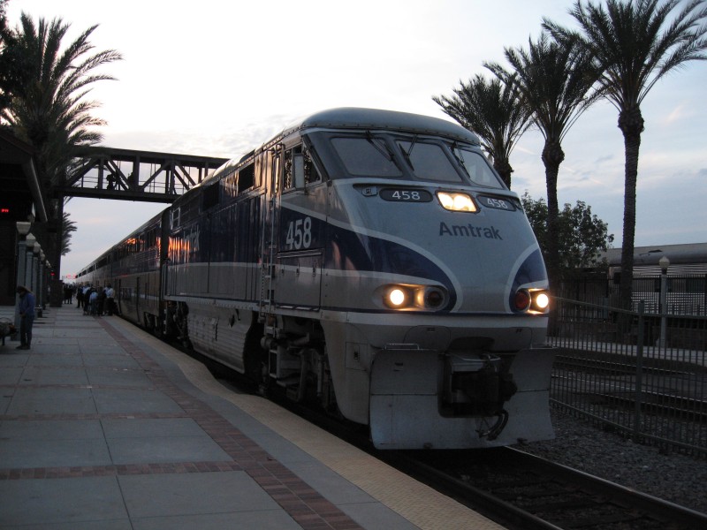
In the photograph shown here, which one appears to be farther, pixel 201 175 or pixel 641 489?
pixel 201 175

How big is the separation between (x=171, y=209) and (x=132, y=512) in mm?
14489

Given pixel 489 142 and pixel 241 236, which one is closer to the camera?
pixel 241 236

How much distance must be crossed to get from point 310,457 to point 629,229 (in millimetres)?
19908

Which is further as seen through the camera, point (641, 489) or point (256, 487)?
point (641, 489)

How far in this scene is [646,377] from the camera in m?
8.67

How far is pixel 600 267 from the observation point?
39.1 m

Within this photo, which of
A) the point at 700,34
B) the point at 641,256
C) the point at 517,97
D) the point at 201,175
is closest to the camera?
the point at 700,34

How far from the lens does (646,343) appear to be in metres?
8.71

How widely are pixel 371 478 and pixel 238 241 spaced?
5696mm

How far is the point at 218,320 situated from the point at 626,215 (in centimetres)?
1642

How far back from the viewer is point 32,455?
6500 mm

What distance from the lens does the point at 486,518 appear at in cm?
520

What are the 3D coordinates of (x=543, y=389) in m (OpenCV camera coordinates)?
(1.94, 1.28, 7.53)

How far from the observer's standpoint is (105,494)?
5383mm

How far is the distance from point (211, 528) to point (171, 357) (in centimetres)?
1113

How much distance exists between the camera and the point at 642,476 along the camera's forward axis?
291 inches

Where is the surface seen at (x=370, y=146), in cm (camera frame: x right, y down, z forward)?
(19, -130, 804)

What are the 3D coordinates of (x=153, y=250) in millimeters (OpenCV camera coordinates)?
(-5755, -419, 21109)

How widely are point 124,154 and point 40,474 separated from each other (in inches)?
2022

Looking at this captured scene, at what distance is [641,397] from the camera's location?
28.7 feet

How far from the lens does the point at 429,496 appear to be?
18.5 ft

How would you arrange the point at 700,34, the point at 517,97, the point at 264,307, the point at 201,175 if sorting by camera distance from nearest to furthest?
the point at 264,307
the point at 700,34
the point at 517,97
the point at 201,175
